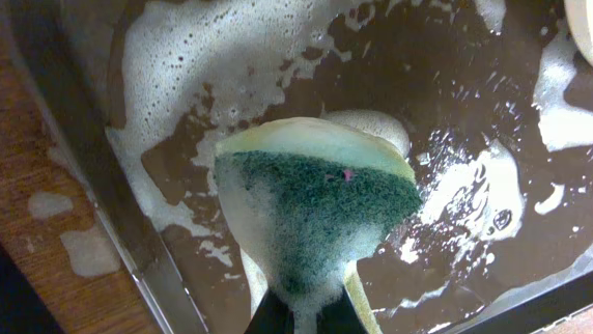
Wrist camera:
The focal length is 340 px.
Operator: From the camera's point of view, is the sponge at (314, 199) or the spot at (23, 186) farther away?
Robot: spot at (23, 186)
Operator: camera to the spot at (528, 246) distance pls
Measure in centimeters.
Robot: 22.8
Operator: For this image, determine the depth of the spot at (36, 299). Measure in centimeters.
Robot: 16.3
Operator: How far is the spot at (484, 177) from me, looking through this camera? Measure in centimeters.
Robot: 20.0
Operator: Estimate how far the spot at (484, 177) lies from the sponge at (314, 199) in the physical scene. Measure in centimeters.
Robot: 16.6
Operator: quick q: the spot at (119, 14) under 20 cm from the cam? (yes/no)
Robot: Yes.
